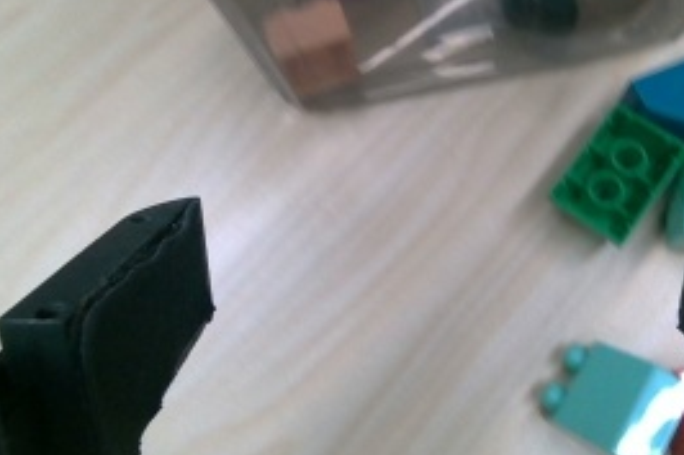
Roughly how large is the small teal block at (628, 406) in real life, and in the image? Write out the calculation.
Real size ≈ 4.3 cm
Edge pixels: (564, 369), (673, 433)
Apparent size = √((673 − 564)² + (433 − 369)²) = 126 px
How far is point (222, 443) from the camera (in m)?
0.204
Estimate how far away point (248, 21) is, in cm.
17.6
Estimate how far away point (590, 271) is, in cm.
21.7
